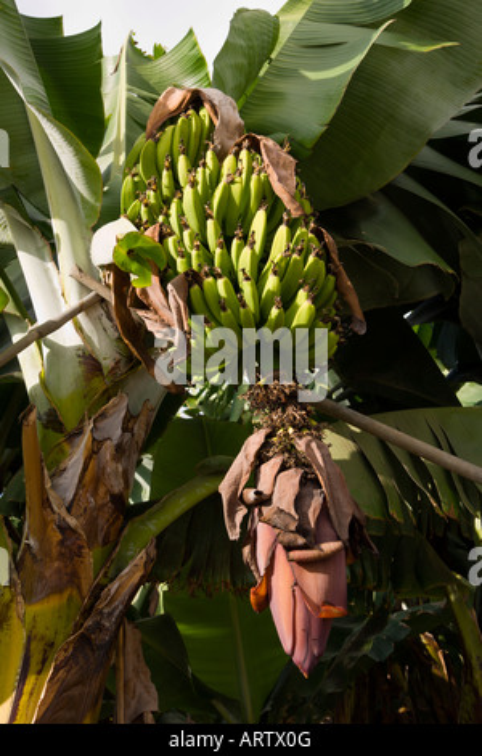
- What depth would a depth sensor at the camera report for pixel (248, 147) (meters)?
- The camera is 2.35 metres from pixel (248, 147).
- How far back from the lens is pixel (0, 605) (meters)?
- Close to 2.22 metres.
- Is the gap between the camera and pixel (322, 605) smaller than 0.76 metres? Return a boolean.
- false
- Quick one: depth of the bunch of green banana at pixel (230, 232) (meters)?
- Maybe 2.34 metres.
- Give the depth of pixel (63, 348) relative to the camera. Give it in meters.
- Close to 2.51 metres.
